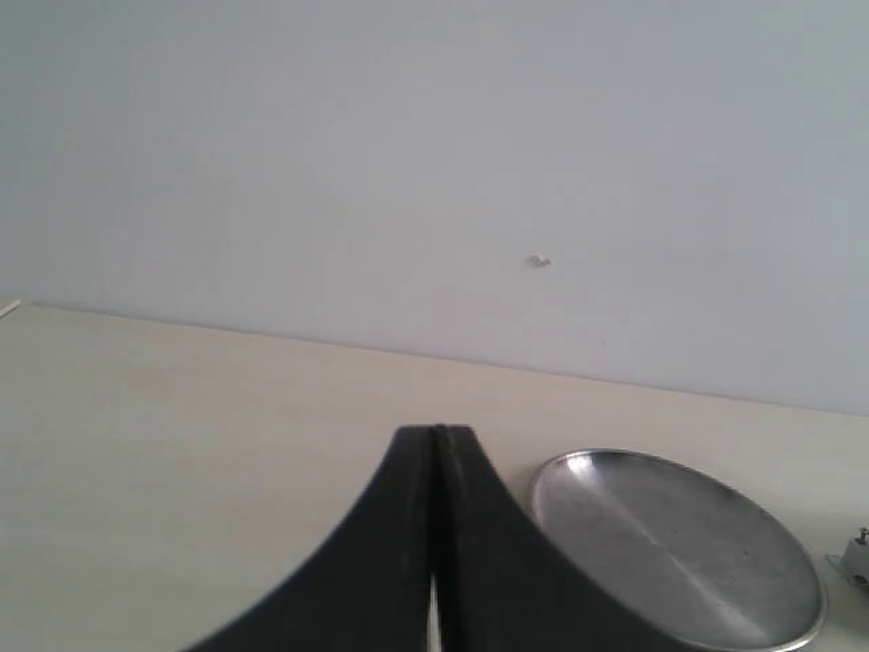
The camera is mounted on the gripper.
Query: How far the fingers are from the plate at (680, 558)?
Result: Around 40.5cm
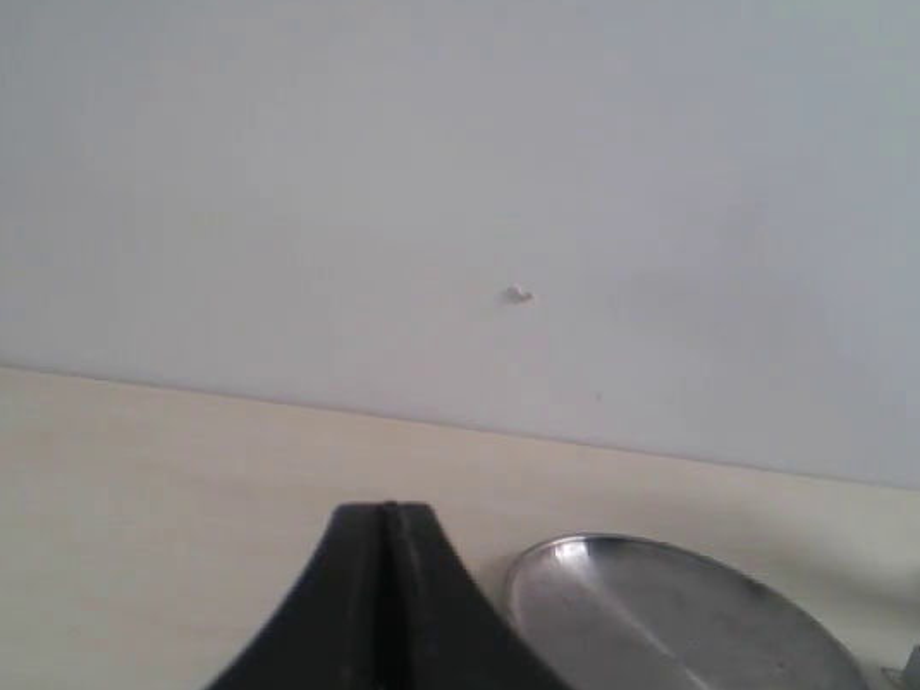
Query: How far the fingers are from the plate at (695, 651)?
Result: Around 42.0cm
